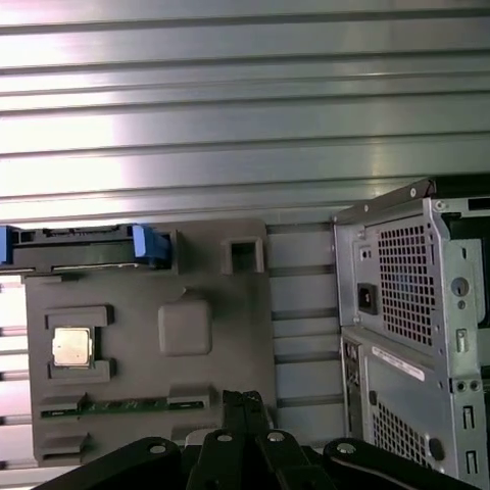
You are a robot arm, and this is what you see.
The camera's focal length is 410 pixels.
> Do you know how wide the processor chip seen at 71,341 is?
34 mm
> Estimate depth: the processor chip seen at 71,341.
343 mm
